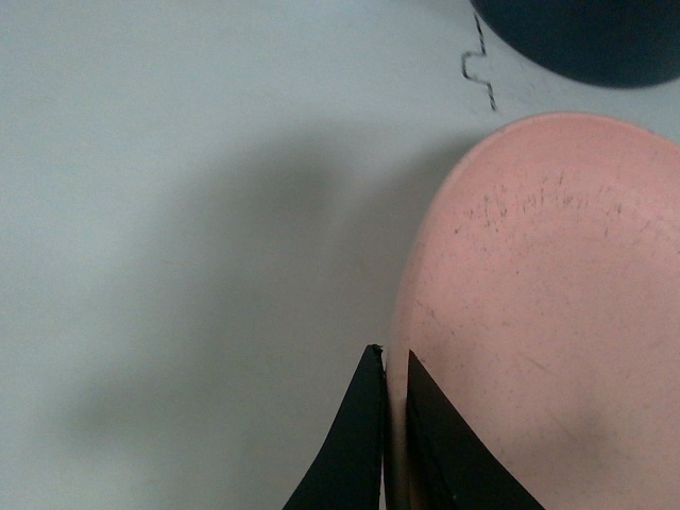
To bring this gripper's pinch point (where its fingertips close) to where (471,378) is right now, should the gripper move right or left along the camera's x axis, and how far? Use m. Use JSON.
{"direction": "right", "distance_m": 0.031}

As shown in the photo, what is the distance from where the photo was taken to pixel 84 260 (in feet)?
0.53

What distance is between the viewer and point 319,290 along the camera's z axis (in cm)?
16.6

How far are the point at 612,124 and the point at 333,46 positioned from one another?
13.3 centimetres

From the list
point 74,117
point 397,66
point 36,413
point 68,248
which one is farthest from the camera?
point 397,66

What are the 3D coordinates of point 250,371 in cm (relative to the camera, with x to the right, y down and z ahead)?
(-3.2, 3.9, 15.2)

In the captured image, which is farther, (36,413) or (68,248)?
(68,248)

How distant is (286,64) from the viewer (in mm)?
206

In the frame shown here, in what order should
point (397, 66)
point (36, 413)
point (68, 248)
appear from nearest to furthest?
point (36, 413) < point (68, 248) < point (397, 66)

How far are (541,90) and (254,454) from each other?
217 mm

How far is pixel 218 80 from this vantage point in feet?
0.65

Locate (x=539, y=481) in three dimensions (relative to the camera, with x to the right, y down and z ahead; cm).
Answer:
(6.0, 6.6, 12.6)

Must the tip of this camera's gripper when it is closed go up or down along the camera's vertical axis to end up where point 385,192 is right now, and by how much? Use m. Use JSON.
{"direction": "up", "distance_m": 0.051}

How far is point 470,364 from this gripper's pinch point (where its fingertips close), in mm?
43

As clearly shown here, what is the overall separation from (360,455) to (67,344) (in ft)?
0.42

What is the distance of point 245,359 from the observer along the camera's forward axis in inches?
6.04

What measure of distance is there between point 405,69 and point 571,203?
10.5cm

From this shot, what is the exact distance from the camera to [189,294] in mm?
160

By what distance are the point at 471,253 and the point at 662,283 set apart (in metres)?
0.10

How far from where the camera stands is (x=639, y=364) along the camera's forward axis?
0.15m

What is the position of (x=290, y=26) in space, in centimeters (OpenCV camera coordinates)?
(-2.5, -12.1, 21.6)

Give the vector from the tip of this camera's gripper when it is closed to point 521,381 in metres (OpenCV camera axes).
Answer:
(0.049, 0.017, 0.034)

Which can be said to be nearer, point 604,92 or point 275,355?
point 275,355

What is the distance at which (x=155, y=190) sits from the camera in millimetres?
175

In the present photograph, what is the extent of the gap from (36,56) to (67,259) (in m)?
0.10

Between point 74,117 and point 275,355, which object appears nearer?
point 275,355

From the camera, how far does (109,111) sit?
0.613 ft
